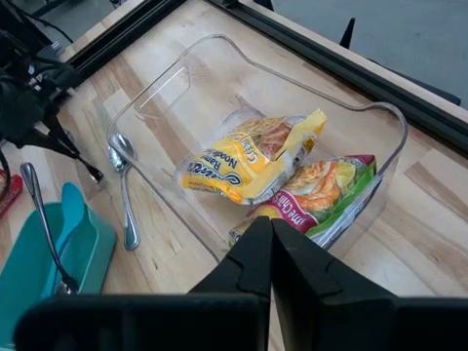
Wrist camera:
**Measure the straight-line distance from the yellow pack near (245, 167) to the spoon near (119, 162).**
9.7 inches

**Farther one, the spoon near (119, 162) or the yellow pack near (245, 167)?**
the spoon

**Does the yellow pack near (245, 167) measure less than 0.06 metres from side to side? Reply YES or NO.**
NO

